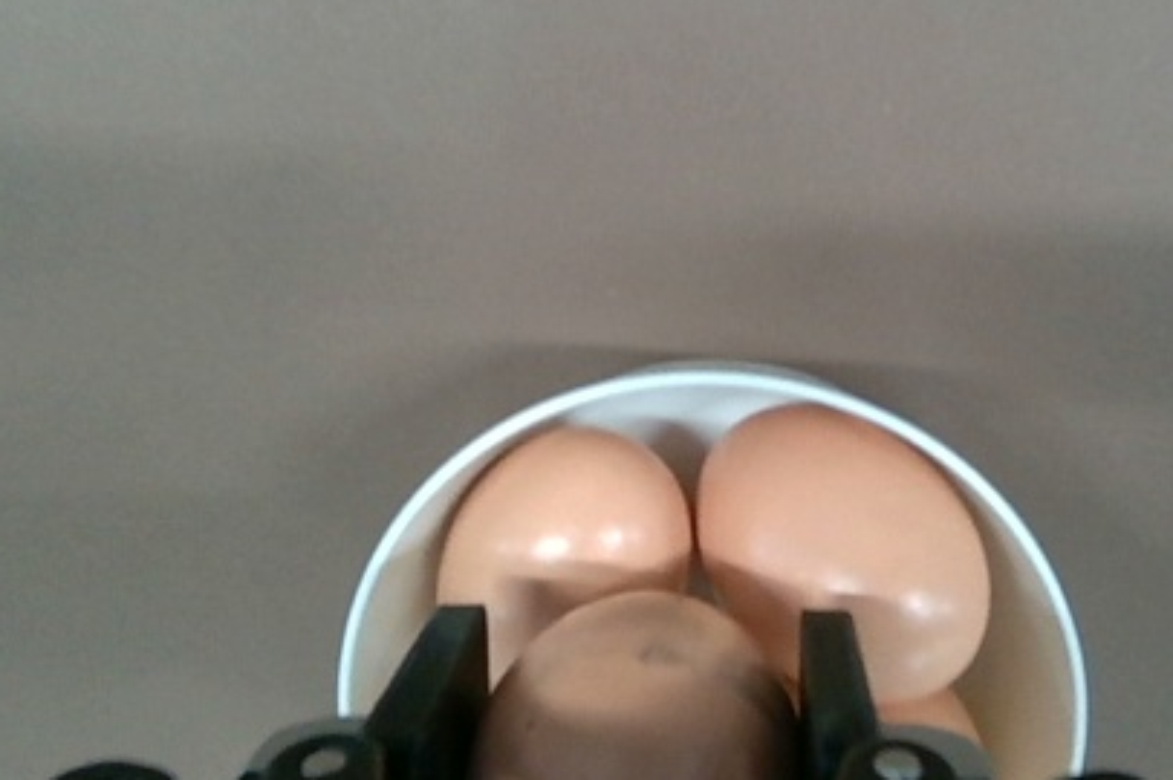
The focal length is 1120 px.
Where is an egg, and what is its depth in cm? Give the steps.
Position in the image: (824, 512)
Edge pixels: (696, 511), (989, 590)
Size in pixels = √((989 − 696)² + (590 − 511)²) = 303 px
Actual size ≈ 4.5 cm
Depth = focal length × actual size / size in pixels = 1120 × 4.5 / 303 = 16.6 cm
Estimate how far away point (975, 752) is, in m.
0.139
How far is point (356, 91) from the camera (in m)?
0.202
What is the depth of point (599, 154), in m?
0.203
